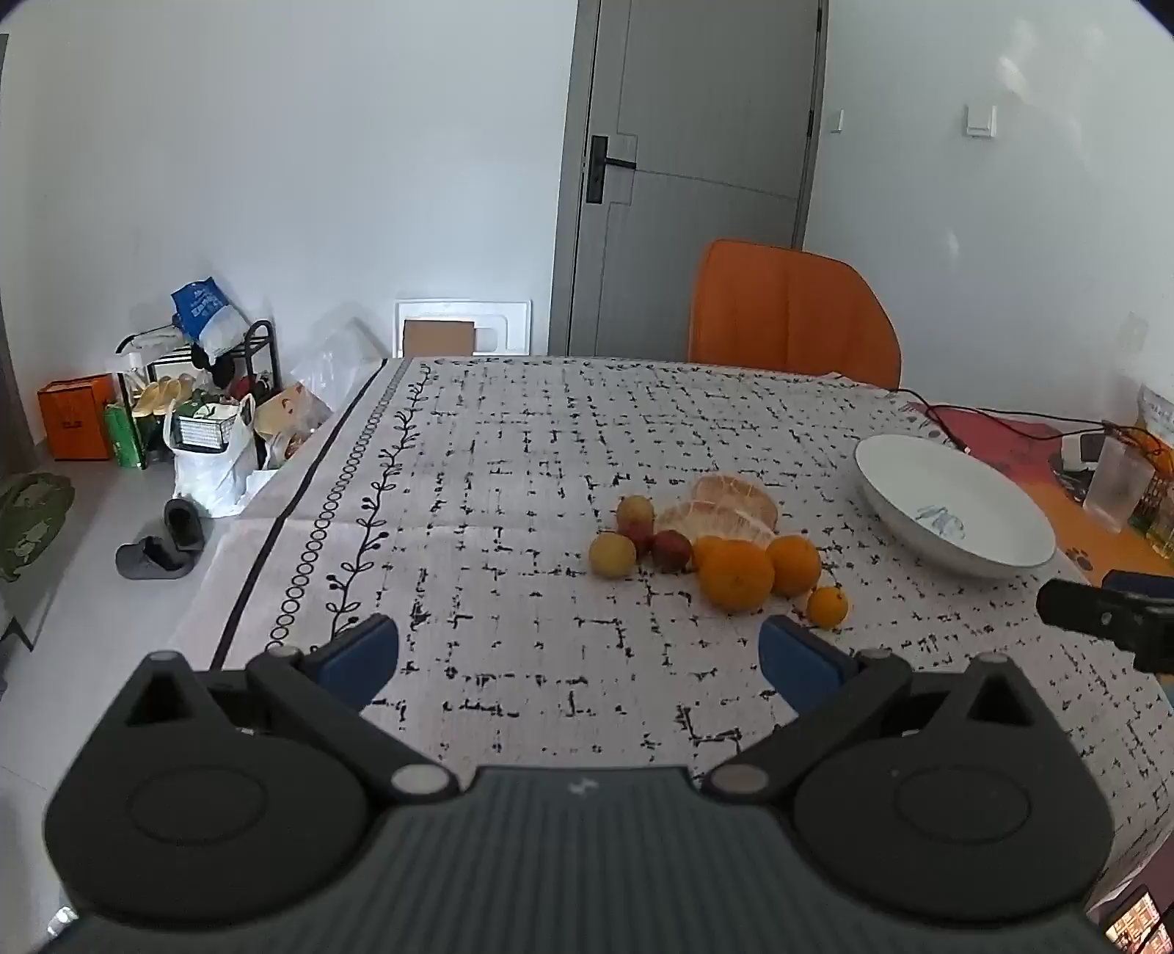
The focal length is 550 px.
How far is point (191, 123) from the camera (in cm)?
121.3
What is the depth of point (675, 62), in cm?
137.2
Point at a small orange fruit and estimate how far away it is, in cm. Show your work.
Location: (735, 574)
Opposite edges: (736, 540), (736, 612)
Size in the image = 612 − 540 = 72 px
Actual size ≈ 4.1 cm
Distance from the camera = focal length × actual size ÷ size in the image = 550 × 4.1 ÷ 72 = 31.3 cm
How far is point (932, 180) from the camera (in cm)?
102.8
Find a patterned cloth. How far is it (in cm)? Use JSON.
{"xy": [450, 505], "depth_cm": 36.8}
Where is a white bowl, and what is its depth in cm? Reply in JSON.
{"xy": [952, 508], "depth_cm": 42.2}
